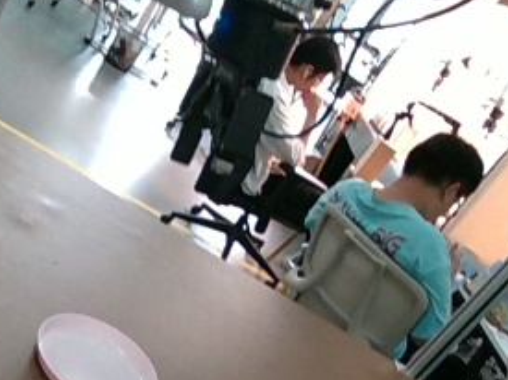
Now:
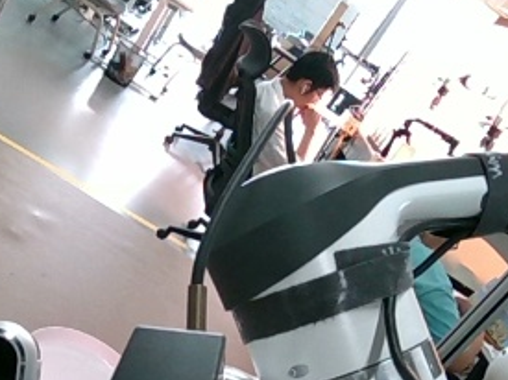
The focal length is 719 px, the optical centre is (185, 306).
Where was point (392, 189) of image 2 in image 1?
moved
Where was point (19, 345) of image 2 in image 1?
moved
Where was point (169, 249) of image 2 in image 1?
[173, 235]
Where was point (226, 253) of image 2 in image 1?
moved
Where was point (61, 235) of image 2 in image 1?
[71, 223]
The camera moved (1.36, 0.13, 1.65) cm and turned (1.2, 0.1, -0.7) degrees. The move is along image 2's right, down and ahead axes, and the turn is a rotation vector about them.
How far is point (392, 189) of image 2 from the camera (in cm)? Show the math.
Same point in image 1: it moved, so can't triangulate
Depth ~ 40.4 cm
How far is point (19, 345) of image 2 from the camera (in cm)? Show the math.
Same point in image 1: it moved, so can't triangulate
Depth ~ 22.3 cm
